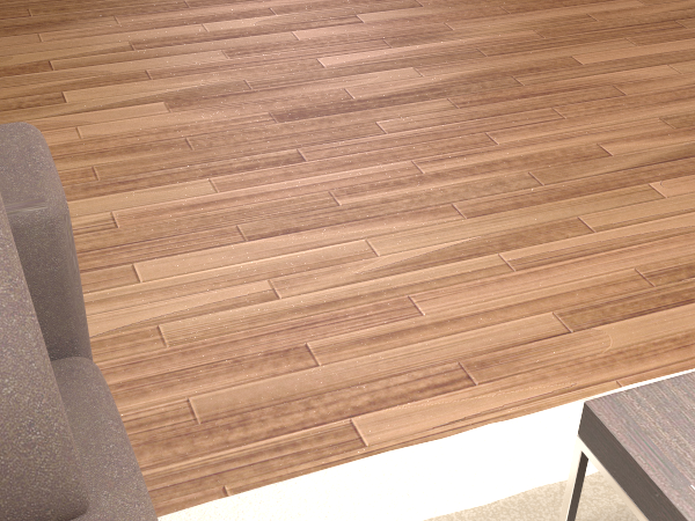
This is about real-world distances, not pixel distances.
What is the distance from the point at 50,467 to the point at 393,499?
3.04ft

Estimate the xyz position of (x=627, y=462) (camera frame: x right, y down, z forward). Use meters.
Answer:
(0.33, 0.24, 1.20)

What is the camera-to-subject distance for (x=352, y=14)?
12.8ft

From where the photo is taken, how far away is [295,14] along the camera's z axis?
388cm

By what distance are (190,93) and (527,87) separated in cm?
110

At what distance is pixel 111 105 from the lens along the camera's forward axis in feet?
10.5

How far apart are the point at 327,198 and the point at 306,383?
29.9 inches

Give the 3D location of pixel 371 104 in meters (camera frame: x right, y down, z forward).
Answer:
(0.08, -0.49, 3.25)

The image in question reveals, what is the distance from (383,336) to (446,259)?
0.35 metres

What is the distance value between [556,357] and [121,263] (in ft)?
3.44

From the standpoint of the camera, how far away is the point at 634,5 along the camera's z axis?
4074mm

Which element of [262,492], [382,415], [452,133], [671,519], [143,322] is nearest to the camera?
[671,519]

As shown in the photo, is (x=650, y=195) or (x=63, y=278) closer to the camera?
(x=63, y=278)

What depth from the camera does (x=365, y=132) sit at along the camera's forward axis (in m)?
3.09

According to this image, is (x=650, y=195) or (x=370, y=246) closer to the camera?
(x=370, y=246)

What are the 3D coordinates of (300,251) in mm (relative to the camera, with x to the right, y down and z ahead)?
(-116, -21, 2540)

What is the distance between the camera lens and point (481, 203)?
9.06 ft

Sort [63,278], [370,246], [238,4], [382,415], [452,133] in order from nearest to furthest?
[63,278], [382,415], [370,246], [452,133], [238,4]

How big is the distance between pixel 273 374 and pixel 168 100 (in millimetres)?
1376

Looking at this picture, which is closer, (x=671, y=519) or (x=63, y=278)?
(x=671, y=519)

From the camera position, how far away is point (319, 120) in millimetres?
3144

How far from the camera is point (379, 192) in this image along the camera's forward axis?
2792mm

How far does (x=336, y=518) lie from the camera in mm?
1819
